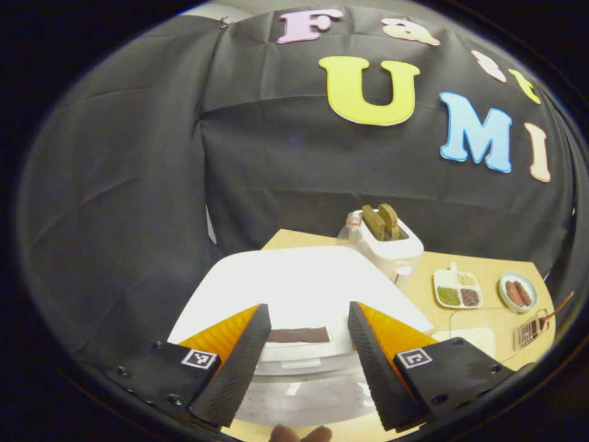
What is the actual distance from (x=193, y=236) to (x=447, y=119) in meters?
1.119

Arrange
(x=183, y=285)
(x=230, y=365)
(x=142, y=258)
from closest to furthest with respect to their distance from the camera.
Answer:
(x=230, y=365) → (x=142, y=258) → (x=183, y=285)

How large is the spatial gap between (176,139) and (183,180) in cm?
19.7

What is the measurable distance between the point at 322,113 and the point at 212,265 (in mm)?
877

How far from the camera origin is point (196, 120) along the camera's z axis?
66.0cm

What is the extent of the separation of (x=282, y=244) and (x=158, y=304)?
62.1cm

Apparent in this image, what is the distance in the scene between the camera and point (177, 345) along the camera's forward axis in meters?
0.066

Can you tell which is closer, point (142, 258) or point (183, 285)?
point (142, 258)

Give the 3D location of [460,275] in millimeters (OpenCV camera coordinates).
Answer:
(516, 192, 427)

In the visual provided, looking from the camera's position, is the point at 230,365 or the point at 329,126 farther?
the point at 329,126

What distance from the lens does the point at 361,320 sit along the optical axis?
0.374ft

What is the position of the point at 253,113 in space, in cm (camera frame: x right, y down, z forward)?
(-16.5, -46.2, 63.4)

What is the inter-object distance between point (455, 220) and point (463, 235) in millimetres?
95

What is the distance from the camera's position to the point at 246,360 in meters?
0.078

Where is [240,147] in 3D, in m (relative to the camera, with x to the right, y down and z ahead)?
(-0.218, -0.331, 0.705)

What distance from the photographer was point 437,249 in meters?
0.653

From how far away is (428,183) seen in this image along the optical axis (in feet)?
1.863

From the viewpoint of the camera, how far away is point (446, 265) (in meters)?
0.505

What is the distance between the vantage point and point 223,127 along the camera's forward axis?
68.6 centimetres

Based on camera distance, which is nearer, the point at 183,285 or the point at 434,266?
the point at 434,266

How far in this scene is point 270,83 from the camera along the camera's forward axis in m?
0.564

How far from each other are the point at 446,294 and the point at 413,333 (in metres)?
0.476

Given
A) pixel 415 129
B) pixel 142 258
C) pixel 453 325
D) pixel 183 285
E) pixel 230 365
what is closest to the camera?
pixel 230 365
